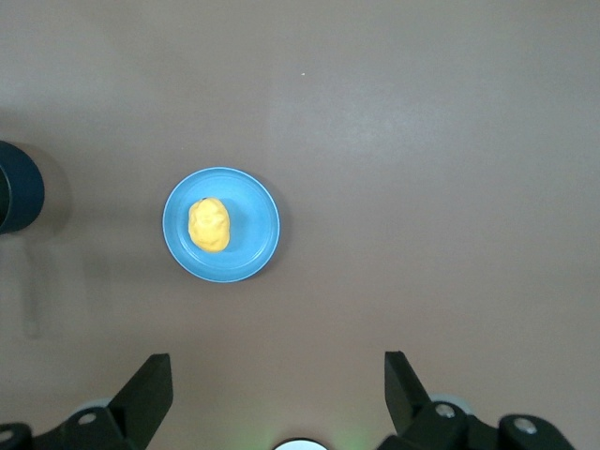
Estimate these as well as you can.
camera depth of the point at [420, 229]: 25in
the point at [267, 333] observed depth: 26in
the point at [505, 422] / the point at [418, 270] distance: 23in
